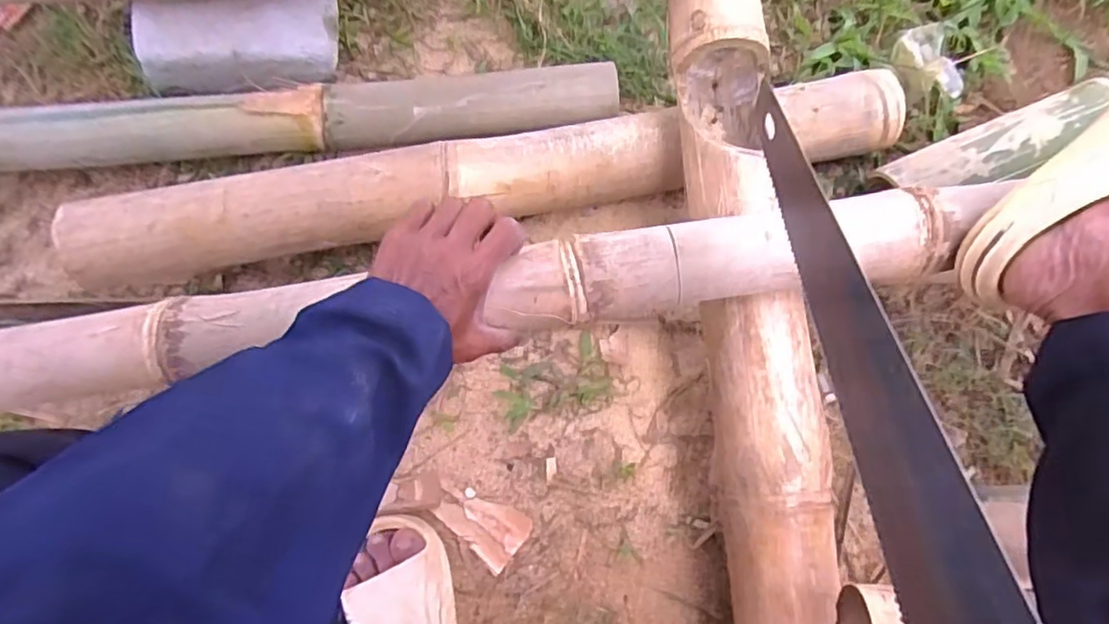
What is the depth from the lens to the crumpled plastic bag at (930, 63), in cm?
71.6
